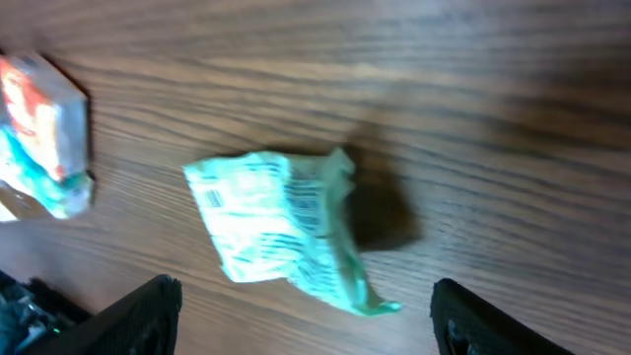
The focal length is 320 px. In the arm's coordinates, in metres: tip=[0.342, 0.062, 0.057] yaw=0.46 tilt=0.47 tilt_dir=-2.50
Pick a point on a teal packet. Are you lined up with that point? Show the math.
Teal packet: pixel (270, 195)
Going straight down, the gripper lands at: (350, 232)
Offset right in the image: about -0.042 m
Offset up in the image: about -0.001 m
Image right, in the arm's axes = (cos(yaw), sin(yaw)) = (cos(0.46), sin(0.46)) = (0.896, 0.444)
Image up, in the arm's axes = (-sin(yaw), cos(yaw)) = (-0.444, 0.896)
Move = offset right * image right + offset up * image up = -0.042 * (0.896, 0.444) + (-0.001) * (-0.444, 0.896) = (-0.037, -0.020) m
Target = tip + move = (0.342, 0.062) + (-0.037, -0.020) = (0.305, 0.042) m
Length of the move = sqrt((-0.037)^2 + (-0.020)^2) = 0.042 m
Lined up (within 0.02 m)? 0.042 >= 0.02, so no
